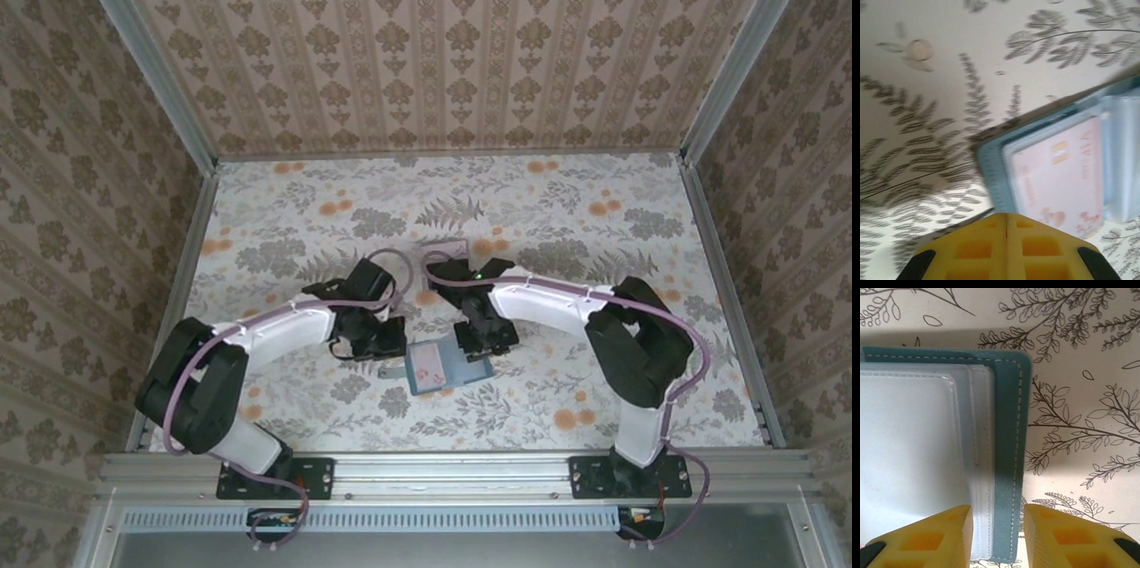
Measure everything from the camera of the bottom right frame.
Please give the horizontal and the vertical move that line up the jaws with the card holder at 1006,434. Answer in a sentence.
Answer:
The in-plane displacement between the gripper axis and the card holder at 1006,434 amounts to 0.3 cm to the right and 3.2 cm up.
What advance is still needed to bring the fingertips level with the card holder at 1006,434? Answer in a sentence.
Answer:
In the pointing direction, the distance still to close between the jaws and the card holder at 1006,434 is 1.0 cm.
